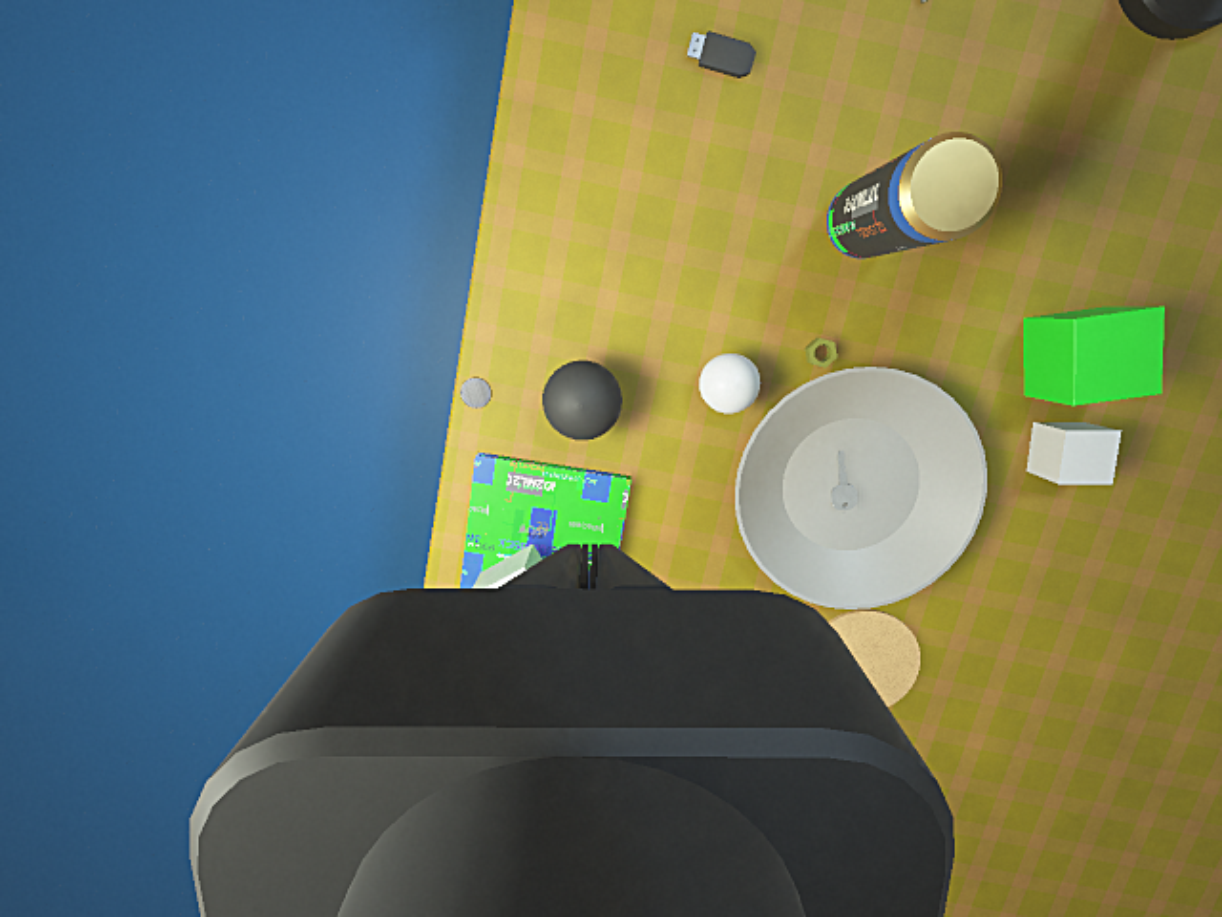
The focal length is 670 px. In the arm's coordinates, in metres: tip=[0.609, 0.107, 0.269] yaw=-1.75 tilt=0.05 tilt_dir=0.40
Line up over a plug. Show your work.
Plug: at (722, 54)
Spot straight below the gripper: (608, 409)
Offset right in the image ≈ 0.073 m
Offset up in the image ≈ 0.234 m
Image right, in the arm's axes = (cos(yaw), sin(yaw)) = (cos(-1.75), sin(-1.75)) = (-0.178, -0.984)
Image up, in the arm's axes = (-sin(yaw), cos(yaw)) = (0.984, -0.178)
Move = offset right × image right + offset up × image up = 0.073 × (-0.178, -0.984) + 0.234 × (0.984, -0.178) = (0.217, -0.113) m
Goal = tip + move = (0.609, 0.107) + (0.217, -0.113) = (0.826, -0.006) m
Distance to move = √(0.217² + (-0.113)²) = 0.245 m
Already lined up (within 0.02 m)? 0.245 ≥ 0.02, so no
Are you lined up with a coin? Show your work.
Coin: at (476, 392)
Spot straight below the gripper: (608, 409)
Offset right in the image ≈ -0.100 m
Offset up in the image ≈ 0.005 m
Image right, in the arm's axes = (cos(yaw), sin(yaw)) = (cos(-1.75), sin(-1.75)) = (-0.178, -0.984)
Image up, in the arm's axes = (-sin(yaw), cos(yaw)) = (0.984, -0.178)
Move = offset right × image right + offset up × image up = -0.100 × (-0.178, -0.984) + 0.005 × (0.984, -0.178) = (0.023, 0.098) m
Goal = tip + move = (0.609, 0.107) + (0.023, 0.098) = (0.632, 0.205) m
Distance to move = √(0.023² + 0.098²) = 0.101 m
Lined up (within 0.02 m)? 0.101 ≥ 0.02, so no
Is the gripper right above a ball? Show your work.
Ball: at (583, 400)
Spot straight below the gripper: (608, 409)
Offset right in the image ≈ -0.017 m
Offset up in the image ≈ 0.007 m
Image right, in the arm's axes = (cos(yaw), sin(yaw)) = (cos(-1.75), sin(-1.75)) = (-0.178, -0.984)
Image up, in the arm's axes = (-sin(yaw), cos(yaw)) = (0.984, -0.178)
Move = offset right × image right + offset up × image up = -0.017 × (-0.178, -0.984) + 0.007 × (0.984, -0.178) = (0.010, 0.015) m
Goal = tip + move = (0.609, 0.107) + (0.010, 0.015) = (0.619, 0.122) m
Distance to move = √(0.010² + 0.015²) = 0.018 m
Lined up (within 0.02 m)? 0.018 < 0.02, so yes
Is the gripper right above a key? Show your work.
Key: at (842, 488)
Spot straight below the gripper: (608, 409)
Offset right in the image ≈ 0.178 m
Offset up in the image ≈ -0.063 m
Image right, in the arm's axes = (cos(yaw), sin(yaw)) = (cos(-1.75), sin(-1.75)) = (-0.178, -0.984)
Image up, in the arm's axes = (-sin(yaw), cos(yaw)) = (0.984, -0.178)
Move = offset right × image right + offset up × image up = 0.178 × (-0.178, -0.984) + (-0.063) × (0.984, -0.178) = (-0.094, -0.164) m
Goal = tip + move = (0.609, 0.107) + (-0.094, -0.164) = (0.515, -0.057) m
Distance to move = √((-0.094)² + (-0.164)²) = 0.189 m
Lined up (within 0.02 m)? 0.189 ≥ 0.02, so no
